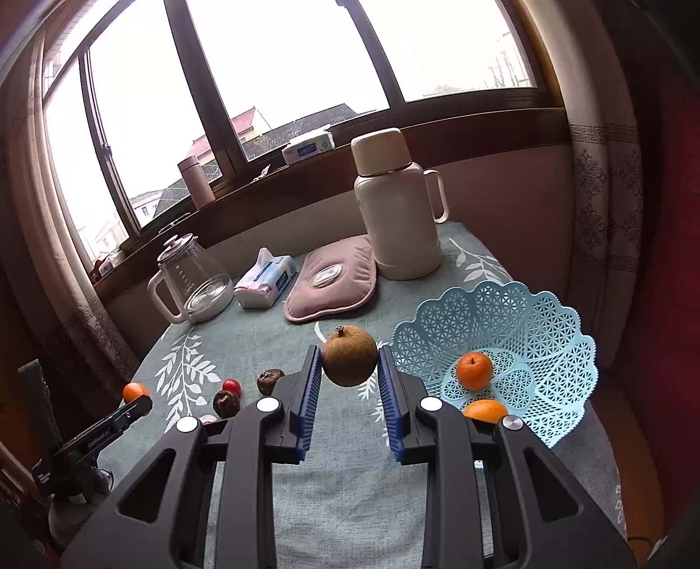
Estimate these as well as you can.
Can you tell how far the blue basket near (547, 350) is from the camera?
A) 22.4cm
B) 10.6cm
A

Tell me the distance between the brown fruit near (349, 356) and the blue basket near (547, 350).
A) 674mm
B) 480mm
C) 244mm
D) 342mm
C

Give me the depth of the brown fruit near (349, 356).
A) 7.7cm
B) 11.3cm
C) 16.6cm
B

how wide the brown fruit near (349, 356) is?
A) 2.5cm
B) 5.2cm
A

